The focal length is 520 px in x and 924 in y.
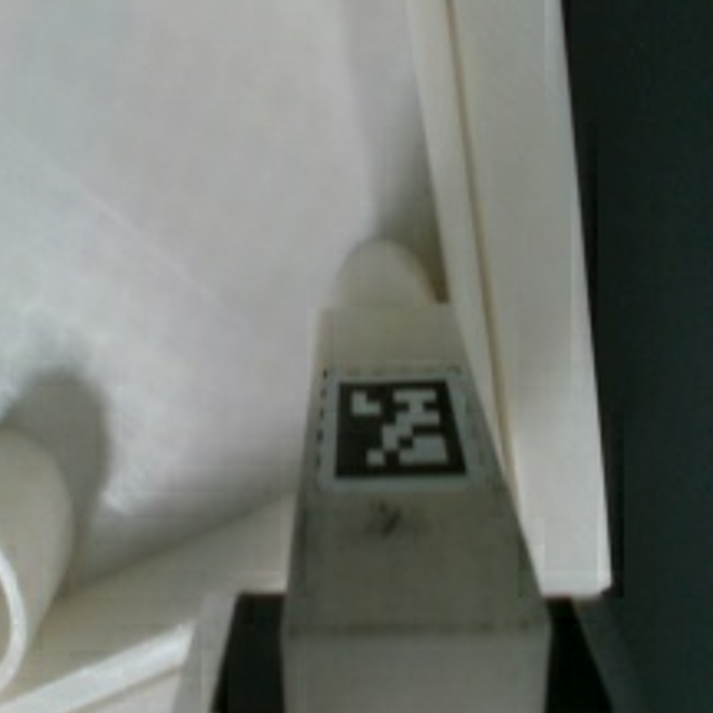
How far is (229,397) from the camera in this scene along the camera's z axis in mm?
151

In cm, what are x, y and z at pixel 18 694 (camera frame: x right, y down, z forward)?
(-9.3, 5.2, 14.4)

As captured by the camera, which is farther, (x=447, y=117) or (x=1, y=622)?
(x=1, y=622)

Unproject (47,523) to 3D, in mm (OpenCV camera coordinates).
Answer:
(-86, 26, 148)

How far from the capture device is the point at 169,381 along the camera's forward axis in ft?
0.493

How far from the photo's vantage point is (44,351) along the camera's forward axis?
0.487ft

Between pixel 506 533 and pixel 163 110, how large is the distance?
0.353 ft

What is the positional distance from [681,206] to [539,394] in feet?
0.184

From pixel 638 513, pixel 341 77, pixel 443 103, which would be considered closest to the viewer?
pixel 443 103

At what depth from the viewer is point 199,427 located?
0.503 feet

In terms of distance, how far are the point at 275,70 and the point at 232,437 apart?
6.0 cm

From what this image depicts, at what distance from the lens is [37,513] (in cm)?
14.5

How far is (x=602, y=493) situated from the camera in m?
0.128

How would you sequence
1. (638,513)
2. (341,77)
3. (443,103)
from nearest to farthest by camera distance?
(443,103)
(341,77)
(638,513)

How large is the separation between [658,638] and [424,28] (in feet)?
0.456

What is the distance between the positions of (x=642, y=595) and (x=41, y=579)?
17.8 centimetres

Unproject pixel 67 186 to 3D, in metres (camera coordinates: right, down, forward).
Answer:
(-0.076, -0.025, 0.139)

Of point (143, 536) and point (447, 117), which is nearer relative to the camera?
point (447, 117)

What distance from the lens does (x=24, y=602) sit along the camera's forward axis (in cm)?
13.5

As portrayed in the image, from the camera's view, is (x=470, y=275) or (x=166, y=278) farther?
(x=166, y=278)

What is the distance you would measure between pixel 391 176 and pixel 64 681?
116mm

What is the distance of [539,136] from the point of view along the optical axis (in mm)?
110

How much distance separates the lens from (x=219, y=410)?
15.2 cm
